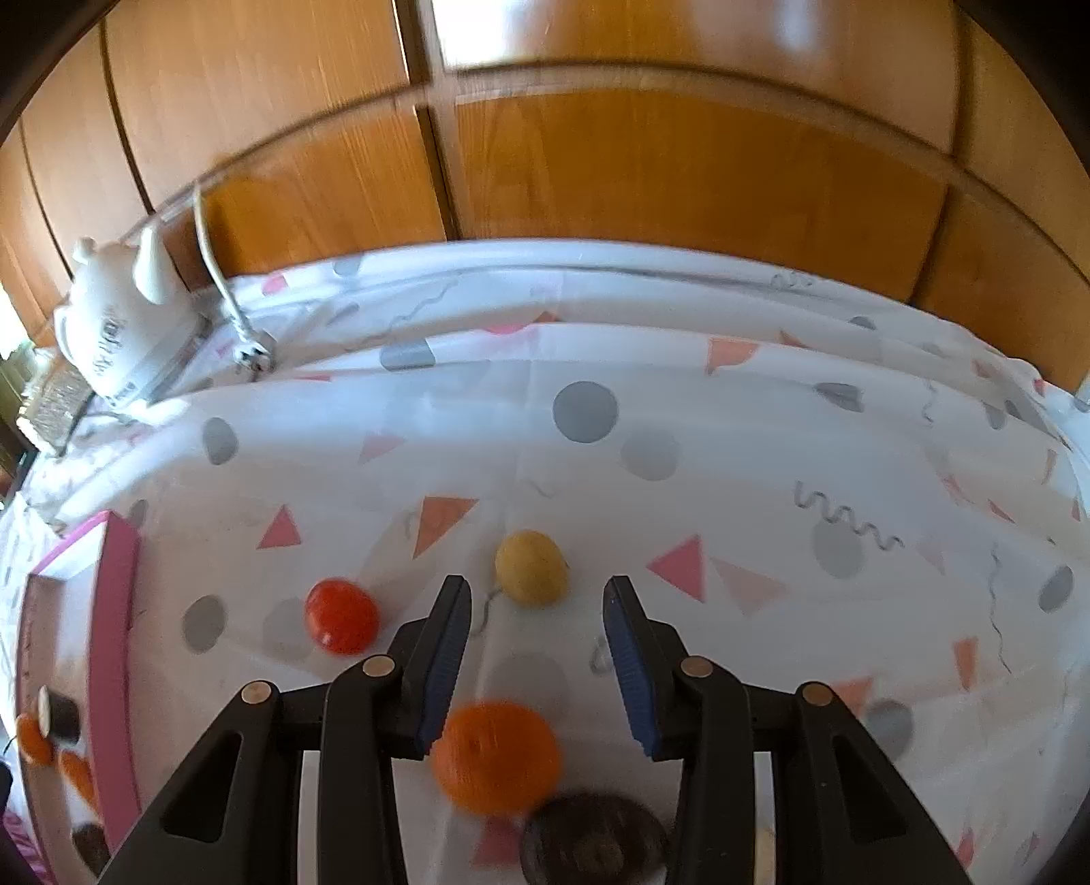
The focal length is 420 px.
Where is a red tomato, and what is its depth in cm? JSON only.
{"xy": [340, 617], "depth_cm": 13.4}
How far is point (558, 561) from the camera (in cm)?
14.7
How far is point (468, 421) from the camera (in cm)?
20.3
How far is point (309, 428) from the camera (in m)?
0.206
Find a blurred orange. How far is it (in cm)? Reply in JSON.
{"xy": [497, 756], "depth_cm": 9.6}
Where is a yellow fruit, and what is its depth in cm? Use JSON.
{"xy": [531, 569], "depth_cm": 14.3}
